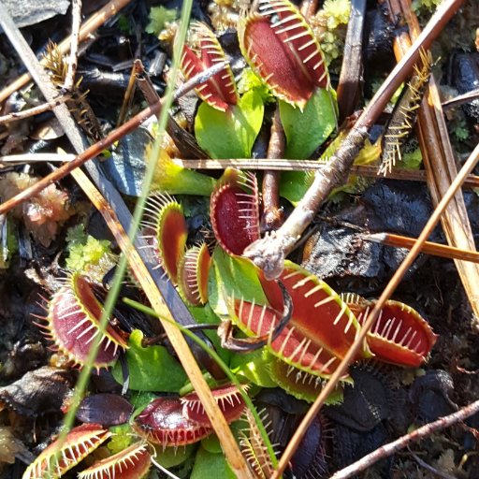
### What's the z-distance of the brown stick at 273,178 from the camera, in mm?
183 millimetres

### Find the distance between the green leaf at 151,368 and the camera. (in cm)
18.1 centimetres

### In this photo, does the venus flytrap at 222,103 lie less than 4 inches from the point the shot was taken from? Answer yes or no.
no

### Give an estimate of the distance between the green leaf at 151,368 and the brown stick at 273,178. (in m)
0.060 metres

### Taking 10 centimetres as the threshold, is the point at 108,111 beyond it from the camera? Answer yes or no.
yes

